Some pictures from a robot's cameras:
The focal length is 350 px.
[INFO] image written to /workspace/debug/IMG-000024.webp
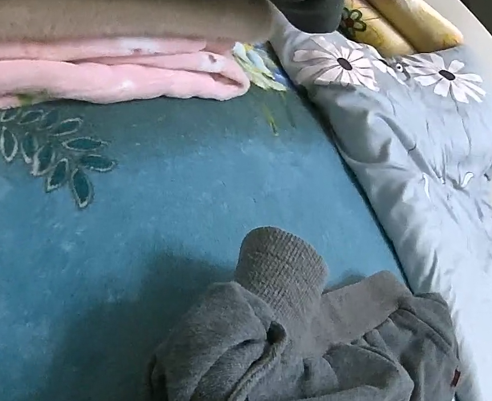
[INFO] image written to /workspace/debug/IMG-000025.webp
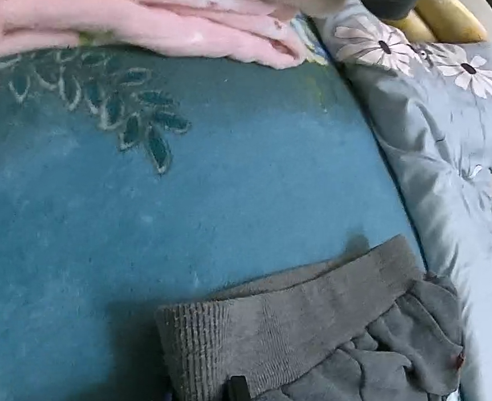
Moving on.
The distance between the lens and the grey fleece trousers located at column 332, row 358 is 184 millimetres.
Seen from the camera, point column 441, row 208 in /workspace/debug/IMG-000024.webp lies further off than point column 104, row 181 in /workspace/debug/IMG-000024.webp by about 316 millimetres.
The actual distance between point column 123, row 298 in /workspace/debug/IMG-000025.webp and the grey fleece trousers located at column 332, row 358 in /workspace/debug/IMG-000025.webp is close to 128 millimetres.
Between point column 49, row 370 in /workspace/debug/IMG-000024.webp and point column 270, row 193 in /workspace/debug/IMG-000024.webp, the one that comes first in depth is point column 49, row 370 in /workspace/debug/IMG-000024.webp.
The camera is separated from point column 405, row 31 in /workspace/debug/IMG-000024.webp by 961 millimetres.
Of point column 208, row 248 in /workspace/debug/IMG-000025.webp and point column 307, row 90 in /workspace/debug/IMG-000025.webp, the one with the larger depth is point column 307, row 90 in /workspace/debug/IMG-000025.webp.
